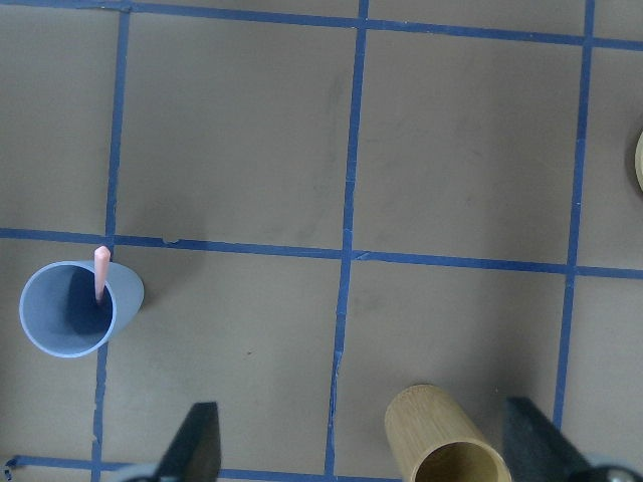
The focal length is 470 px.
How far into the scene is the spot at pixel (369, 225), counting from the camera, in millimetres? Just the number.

482

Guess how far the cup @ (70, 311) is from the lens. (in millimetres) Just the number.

439

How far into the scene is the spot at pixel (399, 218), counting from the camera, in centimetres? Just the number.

48.2

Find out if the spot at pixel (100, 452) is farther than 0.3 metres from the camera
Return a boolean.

true

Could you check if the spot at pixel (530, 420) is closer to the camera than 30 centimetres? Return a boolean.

true

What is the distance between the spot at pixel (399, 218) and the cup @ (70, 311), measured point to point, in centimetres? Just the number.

33.1

